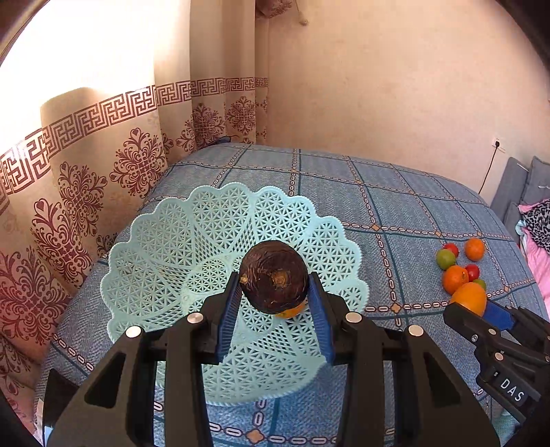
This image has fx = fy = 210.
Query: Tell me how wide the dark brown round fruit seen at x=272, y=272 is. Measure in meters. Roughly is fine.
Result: Around 0.04 meters across.
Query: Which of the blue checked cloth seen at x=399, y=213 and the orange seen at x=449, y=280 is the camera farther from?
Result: The blue checked cloth is farther.
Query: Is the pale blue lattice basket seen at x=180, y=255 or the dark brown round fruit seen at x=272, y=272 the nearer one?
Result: Closer: the dark brown round fruit
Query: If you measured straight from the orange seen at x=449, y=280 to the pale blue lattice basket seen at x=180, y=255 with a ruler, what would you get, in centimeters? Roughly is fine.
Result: Around 31 centimeters.
